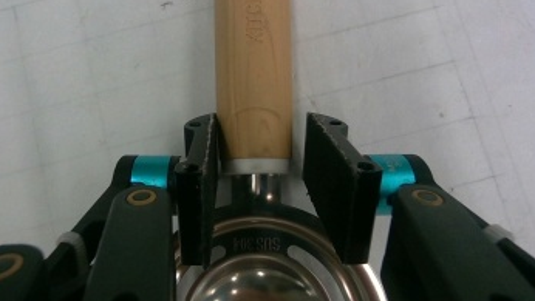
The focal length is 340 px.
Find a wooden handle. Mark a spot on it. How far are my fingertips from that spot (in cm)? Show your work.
Where the fingertips would meet: pixel (253, 148), depth ~ 11.2 cm
Wooden handle: pixel (252, 14), depth ~ 8.7 cm
Forward = object depth - fingertip depth = 8.7 - 11.2 = -2.5 cm
Right of the fingertips ~ -0.2 cm
Down from the fingertips ~ -3.6 cm
Distance = sqrt(forward**2 + right**2 + down**2) = sqrt((-2.5)**2 + (-0.2)**2 + (-3.6)**2) = 4.4 cm
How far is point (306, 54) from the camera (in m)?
0.11
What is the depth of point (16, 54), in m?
0.12
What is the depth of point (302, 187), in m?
0.10
